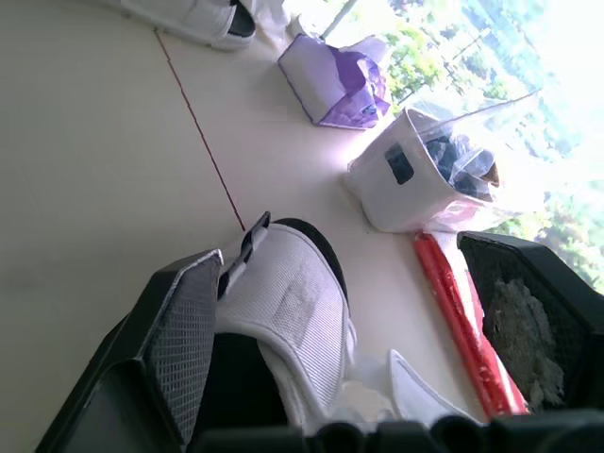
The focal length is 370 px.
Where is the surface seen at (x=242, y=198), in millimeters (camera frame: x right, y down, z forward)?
(-49, -27, 294)

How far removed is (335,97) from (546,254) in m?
0.394

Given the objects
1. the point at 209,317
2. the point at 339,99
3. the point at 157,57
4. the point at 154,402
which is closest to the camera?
the point at 154,402

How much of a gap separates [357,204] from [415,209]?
71mm

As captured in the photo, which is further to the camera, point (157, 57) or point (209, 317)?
point (157, 57)

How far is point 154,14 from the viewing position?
12.62 inches

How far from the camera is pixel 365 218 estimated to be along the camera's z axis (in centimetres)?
41.3

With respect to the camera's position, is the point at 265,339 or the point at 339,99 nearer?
the point at 265,339

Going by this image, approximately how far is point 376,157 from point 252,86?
0.500ft

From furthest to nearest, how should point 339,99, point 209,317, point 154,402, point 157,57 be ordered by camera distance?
1. point 339,99
2. point 157,57
3. point 209,317
4. point 154,402

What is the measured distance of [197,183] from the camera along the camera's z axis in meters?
0.269

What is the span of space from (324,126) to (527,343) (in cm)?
41.2

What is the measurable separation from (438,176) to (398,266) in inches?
4.35

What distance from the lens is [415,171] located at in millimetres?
362

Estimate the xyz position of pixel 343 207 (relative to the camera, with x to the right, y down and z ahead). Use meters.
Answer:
(0.044, -0.027, 0.394)

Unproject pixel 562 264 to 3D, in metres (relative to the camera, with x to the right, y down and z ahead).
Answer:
(0.051, 0.006, 0.071)

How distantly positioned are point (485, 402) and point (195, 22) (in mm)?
471

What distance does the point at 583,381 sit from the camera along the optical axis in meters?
0.059

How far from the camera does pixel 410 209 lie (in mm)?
371

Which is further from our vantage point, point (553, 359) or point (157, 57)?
point (157, 57)

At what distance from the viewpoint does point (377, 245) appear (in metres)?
0.398

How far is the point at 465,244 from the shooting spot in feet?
0.318

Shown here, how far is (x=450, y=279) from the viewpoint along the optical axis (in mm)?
414
